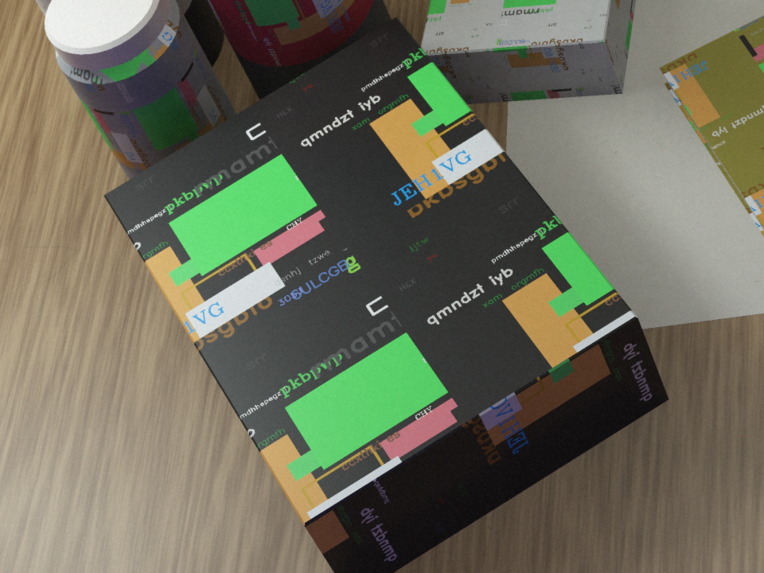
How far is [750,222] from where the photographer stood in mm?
1059

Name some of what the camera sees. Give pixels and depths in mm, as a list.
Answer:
- jar (138, 76): 1103 mm

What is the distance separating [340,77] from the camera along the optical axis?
1.099 metres

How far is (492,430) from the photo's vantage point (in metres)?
0.975

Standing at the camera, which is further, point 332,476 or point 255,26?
point 255,26

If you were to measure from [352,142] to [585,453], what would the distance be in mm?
176

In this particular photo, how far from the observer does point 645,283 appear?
1.057m

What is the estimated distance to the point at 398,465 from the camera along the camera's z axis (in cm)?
96.3

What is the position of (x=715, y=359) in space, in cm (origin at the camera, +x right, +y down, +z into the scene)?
(14.1, 3.1, 102.3)

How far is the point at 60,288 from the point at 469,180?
232 mm

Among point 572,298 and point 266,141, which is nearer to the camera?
point 572,298

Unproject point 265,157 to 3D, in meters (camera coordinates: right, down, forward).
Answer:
(-0.052, -0.058, 1.084)

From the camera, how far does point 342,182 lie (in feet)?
3.481

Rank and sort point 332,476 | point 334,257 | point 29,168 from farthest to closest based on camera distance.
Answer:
point 29,168, point 334,257, point 332,476

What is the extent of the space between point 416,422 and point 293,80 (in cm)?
20.8

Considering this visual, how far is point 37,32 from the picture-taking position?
1.274 m

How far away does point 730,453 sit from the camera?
99.3 centimetres

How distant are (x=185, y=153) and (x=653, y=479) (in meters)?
0.266
